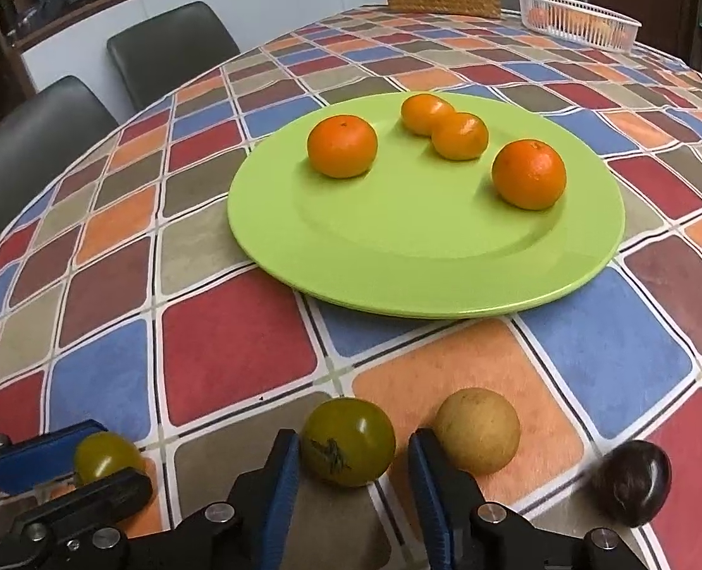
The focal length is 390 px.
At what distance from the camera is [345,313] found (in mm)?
163

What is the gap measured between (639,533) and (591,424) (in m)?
0.046

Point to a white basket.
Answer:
(576, 19)

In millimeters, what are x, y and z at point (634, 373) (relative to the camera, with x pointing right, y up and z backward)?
(115, -32, -125)

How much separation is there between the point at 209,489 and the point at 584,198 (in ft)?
0.721

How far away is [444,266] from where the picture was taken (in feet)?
0.522

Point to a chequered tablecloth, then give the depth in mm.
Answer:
(235,341), 162 mm

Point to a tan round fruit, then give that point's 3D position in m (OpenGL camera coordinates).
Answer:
(477, 430), at (0.036, -0.040, -0.101)

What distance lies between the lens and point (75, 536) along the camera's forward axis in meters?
0.077

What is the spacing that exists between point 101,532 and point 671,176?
1.216ft

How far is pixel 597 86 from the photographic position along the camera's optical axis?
13.79 inches

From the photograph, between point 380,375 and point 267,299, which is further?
point 267,299

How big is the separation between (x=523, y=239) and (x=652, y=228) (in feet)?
0.325

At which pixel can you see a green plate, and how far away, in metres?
(412,265), 0.163 metres

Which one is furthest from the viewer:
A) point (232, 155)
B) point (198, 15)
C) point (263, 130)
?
point (198, 15)

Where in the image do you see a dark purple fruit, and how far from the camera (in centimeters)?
(632,483), 8.3 centimeters

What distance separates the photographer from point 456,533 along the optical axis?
2.65 inches

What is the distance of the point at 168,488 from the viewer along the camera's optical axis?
0.119m

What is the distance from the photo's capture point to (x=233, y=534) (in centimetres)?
6.8

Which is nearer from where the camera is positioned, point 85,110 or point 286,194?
point 286,194

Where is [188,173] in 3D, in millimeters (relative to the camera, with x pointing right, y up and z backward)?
(-126, 90, -279)

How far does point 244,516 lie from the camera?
7.4 cm
